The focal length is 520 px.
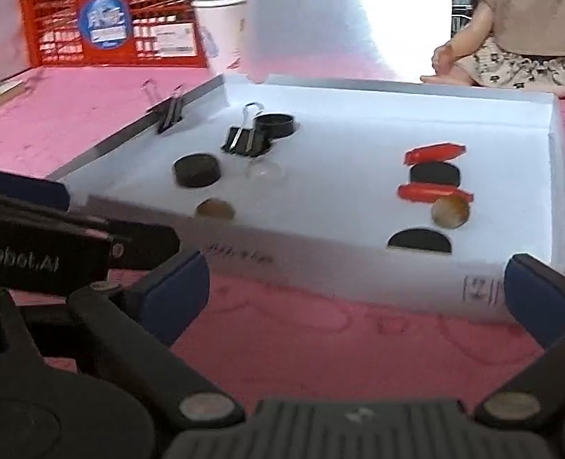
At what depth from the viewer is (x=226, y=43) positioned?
56.3cm

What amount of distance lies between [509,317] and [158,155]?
287 millimetres

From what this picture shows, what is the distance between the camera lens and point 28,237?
138 mm

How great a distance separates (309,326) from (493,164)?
0.616 ft

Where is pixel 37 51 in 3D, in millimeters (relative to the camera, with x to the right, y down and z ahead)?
(-419, -272, 768)

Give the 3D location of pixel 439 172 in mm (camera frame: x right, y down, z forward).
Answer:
(102, -36, 328)

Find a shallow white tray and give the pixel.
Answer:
(556, 175)

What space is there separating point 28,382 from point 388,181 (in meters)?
0.295

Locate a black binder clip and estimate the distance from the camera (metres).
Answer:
(242, 141), 0.391 metres

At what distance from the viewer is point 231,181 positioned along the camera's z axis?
0.360 m

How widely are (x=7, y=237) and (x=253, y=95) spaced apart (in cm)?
36.6

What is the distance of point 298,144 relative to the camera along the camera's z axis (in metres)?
0.397

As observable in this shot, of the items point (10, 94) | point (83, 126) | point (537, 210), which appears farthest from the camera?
point (10, 94)

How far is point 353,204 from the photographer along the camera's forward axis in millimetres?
318

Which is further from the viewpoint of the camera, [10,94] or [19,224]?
[10,94]

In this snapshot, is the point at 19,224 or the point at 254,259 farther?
the point at 254,259

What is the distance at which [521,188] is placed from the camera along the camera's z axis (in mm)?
305

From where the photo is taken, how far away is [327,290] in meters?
0.249

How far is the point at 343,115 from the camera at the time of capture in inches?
17.10
